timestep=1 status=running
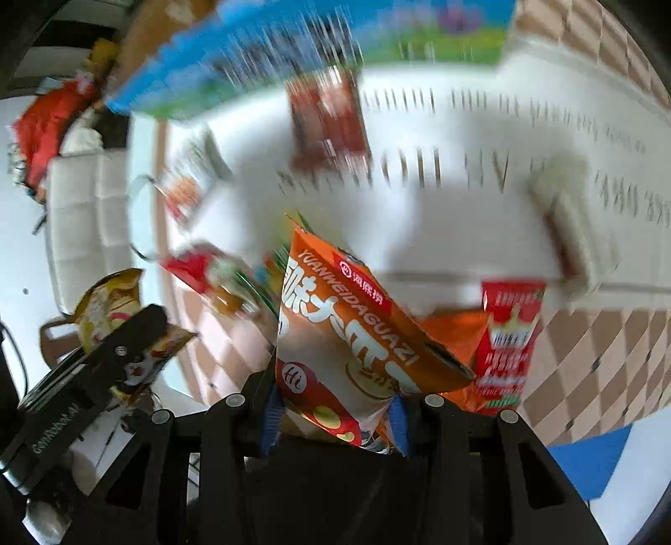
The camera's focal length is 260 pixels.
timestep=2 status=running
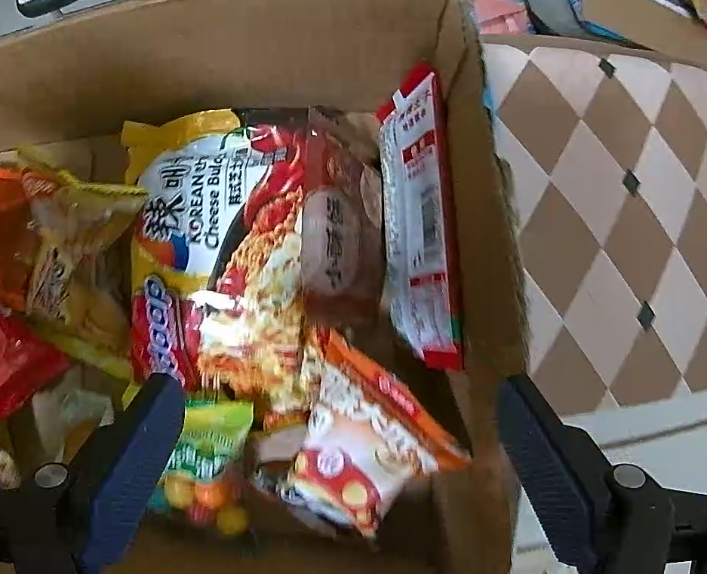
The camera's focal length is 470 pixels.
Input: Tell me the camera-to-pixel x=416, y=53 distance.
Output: ~19.3 cm
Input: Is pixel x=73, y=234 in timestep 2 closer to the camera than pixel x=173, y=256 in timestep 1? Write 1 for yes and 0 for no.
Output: 1
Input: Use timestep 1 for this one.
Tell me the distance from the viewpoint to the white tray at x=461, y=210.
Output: ~18.7 cm
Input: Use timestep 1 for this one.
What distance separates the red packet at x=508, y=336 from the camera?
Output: ~19.7 cm
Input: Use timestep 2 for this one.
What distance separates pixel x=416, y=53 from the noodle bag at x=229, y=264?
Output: ~12.9 cm
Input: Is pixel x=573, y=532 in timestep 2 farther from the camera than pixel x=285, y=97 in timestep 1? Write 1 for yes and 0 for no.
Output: 0
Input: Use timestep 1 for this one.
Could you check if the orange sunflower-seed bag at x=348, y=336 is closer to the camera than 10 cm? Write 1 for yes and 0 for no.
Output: 1
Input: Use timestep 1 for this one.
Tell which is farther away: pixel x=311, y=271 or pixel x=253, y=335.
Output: pixel x=253, y=335
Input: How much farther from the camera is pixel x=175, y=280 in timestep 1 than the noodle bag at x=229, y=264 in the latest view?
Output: 11.3 cm
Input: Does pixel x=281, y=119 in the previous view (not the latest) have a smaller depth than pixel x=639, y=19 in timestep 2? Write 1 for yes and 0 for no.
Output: 1
